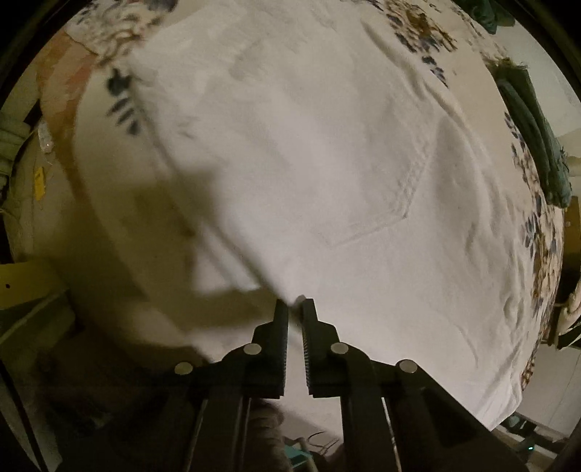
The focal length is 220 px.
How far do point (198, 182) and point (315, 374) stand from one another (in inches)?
4.13

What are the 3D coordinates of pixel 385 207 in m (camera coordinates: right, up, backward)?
(0.059, 0.022, -0.128)

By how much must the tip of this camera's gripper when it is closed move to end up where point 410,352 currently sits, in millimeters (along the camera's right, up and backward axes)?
(92, -48, -8)

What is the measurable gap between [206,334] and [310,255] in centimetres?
7.4

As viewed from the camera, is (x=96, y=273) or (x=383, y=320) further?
(x=383, y=320)

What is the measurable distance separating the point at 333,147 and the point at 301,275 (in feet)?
0.250

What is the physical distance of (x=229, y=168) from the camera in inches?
4.41

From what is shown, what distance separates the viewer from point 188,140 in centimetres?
10.6

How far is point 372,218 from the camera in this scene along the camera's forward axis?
0.417ft

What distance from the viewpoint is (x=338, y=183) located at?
124mm

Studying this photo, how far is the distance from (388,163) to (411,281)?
8.0 cm

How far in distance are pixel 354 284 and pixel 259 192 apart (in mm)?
77

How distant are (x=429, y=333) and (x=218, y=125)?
20.5cm

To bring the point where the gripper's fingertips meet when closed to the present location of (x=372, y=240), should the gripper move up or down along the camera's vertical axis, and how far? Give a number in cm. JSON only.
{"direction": "up", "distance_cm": 3.6}

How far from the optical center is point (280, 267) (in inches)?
4.79

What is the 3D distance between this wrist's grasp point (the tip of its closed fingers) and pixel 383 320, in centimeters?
6.5

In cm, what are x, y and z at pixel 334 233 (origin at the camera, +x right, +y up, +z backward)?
(2.6, 0.5, -12.5)

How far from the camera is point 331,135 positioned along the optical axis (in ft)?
0.397

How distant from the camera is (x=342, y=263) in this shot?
0.127 m

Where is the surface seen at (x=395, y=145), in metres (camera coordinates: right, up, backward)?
(0.072, 0.065, -0.129)

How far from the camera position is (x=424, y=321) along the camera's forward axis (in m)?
0.141

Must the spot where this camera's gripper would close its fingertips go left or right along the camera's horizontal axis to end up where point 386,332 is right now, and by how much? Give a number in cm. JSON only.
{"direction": "right", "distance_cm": 6.7}

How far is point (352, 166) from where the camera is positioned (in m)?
0.125
